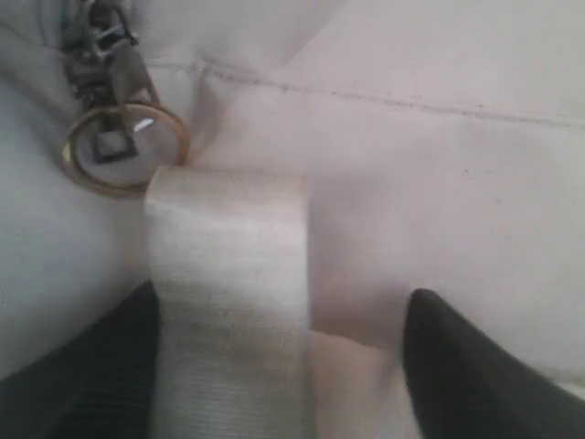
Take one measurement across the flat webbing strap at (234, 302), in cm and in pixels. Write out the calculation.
Physical size ≈ 3.5 cm
Edge pixels: (159, 304), (309, 301)
Apparent size = √((309 - 159)² + (304 - 301)²) = 150 px
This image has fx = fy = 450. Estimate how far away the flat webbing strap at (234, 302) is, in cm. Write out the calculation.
Distance from the camera = focal length · physical size / apparent size = 450 · 3.5 / 150 = 10.5 cm
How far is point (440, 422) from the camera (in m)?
0.097
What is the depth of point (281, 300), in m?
0.107
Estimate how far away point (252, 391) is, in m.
0.107
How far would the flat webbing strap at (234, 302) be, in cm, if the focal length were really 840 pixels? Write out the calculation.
Distance from the camera = focal length · physical size / apparent size = 840 · 3.5 / 150 = 19.6 cm
